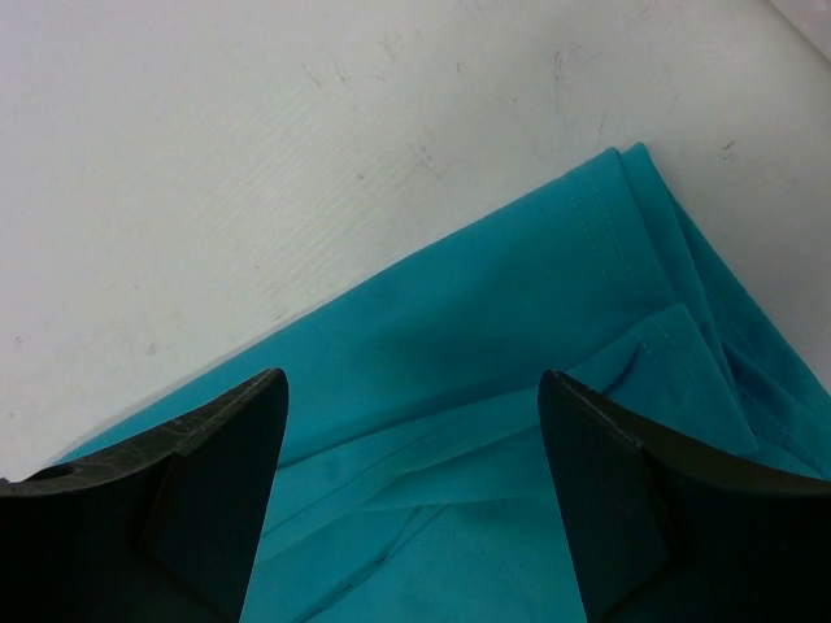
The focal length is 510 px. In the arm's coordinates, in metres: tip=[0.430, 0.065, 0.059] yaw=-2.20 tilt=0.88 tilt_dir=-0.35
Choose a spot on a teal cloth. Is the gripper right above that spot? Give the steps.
Teal cloth: pixel (413, 505)
Where the gripper would land: (442, 356)
Error right in the picture ≈ -0.010 m
Error up in the picture ≈ -0.056 m
Picture right, in the arm's axes = (cos(yaw), sin(yaw)) = (cos(-2.20), sin(-2.20)) = (-0.589, -0.808)
Picture up, in the arm's axes = (-sin(yaw), cos(yaw)) = (0.808, -0.589)
Move = error right · picture right + error up · picture up = -0.010 · (-0.589, -0.808) + (-0.056) · (0.808, -0.589) = (-0.039, 0.041) m
Target = tip + move = (0.430, 0.065) + (-0.039, 0.041) = (0.391, 0.106) m
Length of the move = √((-0.039)² + 0.041²) = 0.057 m
Lined up (within 0.02 m)? 0.057 ≥ 0.02, so no
